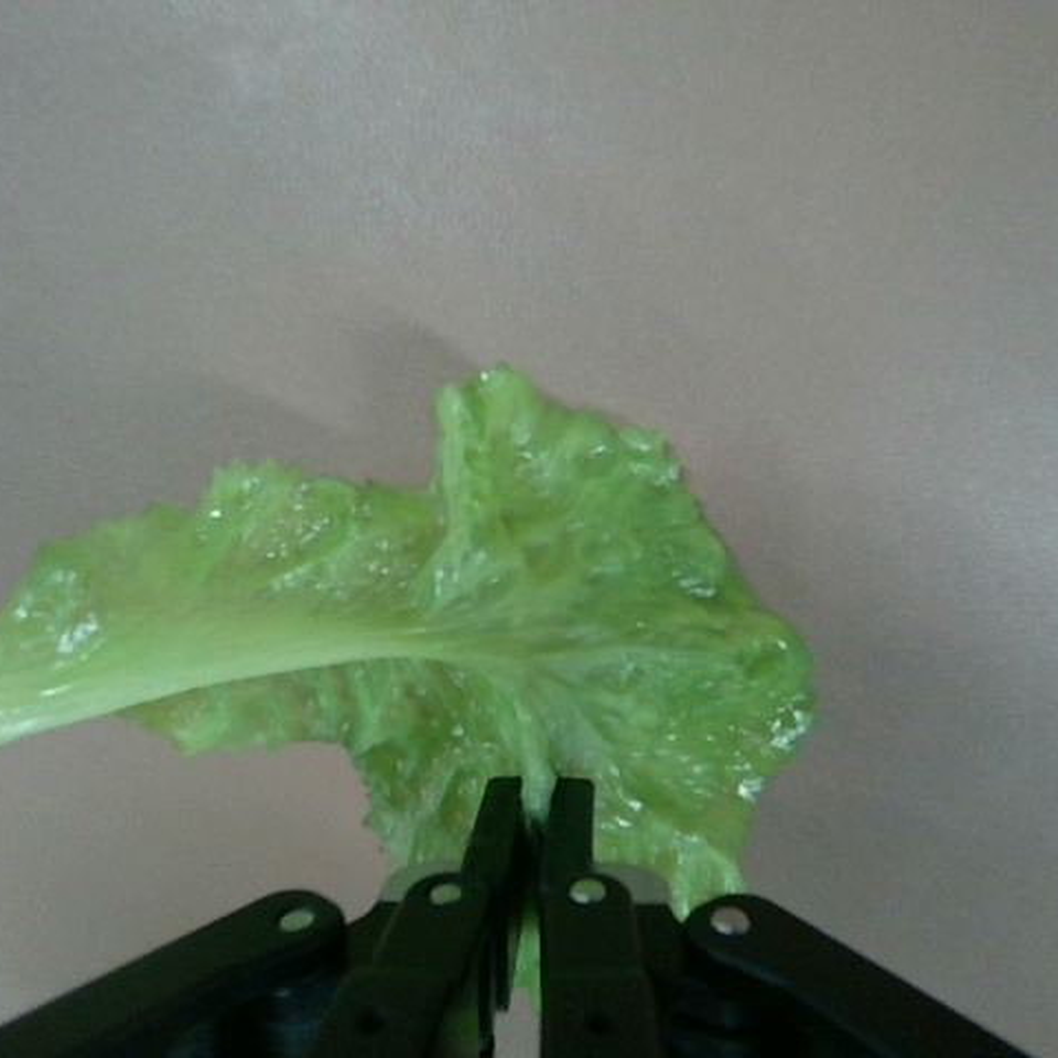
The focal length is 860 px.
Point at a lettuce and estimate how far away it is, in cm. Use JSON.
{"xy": [536, 616], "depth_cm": 15.7}
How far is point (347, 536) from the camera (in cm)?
15.4
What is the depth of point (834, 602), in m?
0.208
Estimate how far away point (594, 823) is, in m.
0.156
